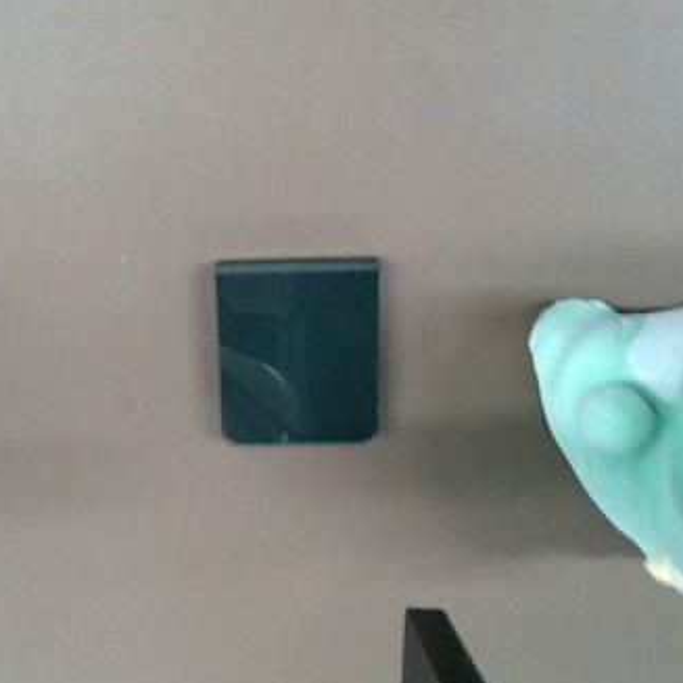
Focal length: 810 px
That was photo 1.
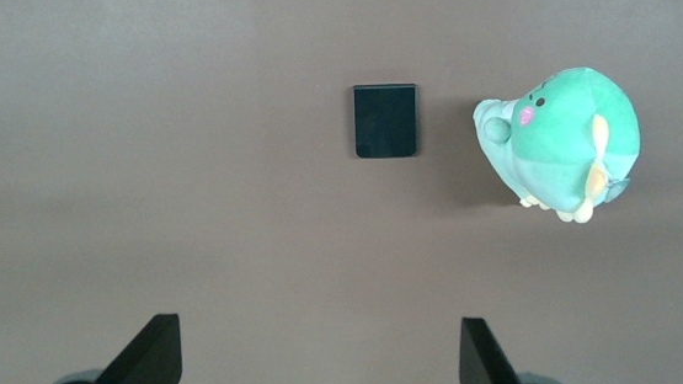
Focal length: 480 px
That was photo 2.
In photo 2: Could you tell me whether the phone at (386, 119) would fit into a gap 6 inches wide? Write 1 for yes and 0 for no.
1
